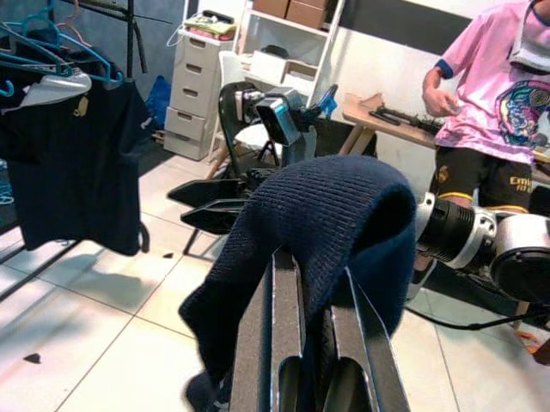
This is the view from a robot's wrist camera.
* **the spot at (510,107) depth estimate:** 1.066 metres
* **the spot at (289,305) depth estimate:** 0.071 metres
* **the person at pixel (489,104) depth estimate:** 1.084 metres
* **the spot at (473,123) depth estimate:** 1.090 metres
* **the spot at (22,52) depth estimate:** 0.737 metres
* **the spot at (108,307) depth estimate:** 1.068 metres
